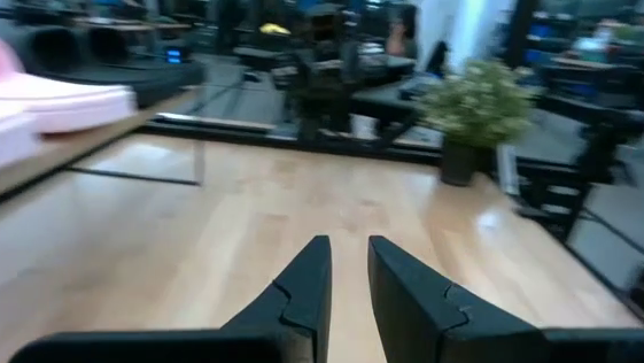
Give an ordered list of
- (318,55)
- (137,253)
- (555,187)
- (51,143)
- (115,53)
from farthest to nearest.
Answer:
(555,187) → (318,55) → (115,53) → (137,253) → (51,143)

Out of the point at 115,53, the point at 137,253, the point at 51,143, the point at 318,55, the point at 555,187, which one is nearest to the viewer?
the point at 51,143

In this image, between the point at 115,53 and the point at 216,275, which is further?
the point at 115,53

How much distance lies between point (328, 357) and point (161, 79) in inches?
12.03

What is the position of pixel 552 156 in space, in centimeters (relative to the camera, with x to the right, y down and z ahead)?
(46.6, -5.0, 75.6)

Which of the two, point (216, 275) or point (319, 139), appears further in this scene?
point (319, 139)

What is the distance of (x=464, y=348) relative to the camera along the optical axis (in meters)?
0.054

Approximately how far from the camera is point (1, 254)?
0.362 metres

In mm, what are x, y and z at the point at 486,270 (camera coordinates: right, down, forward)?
(186, 101, 424)

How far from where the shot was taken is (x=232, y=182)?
585 millimetres

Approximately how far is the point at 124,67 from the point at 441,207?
46.8cm

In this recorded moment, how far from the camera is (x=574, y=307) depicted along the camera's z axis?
0.379 m

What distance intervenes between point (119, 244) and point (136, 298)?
9.9cm

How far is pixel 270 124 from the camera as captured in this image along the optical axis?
835 mm

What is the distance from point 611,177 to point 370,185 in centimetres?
50.0

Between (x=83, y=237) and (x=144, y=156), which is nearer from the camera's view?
(x=83, y=237)

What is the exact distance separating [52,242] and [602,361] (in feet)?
1.558

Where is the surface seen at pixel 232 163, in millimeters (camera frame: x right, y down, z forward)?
(-160, -32, 661)

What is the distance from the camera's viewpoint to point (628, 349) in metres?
0.037

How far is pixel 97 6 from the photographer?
3644 millimetres

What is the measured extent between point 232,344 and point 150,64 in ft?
1.610

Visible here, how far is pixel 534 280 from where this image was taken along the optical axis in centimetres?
41.5

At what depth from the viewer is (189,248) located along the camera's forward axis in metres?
0.406
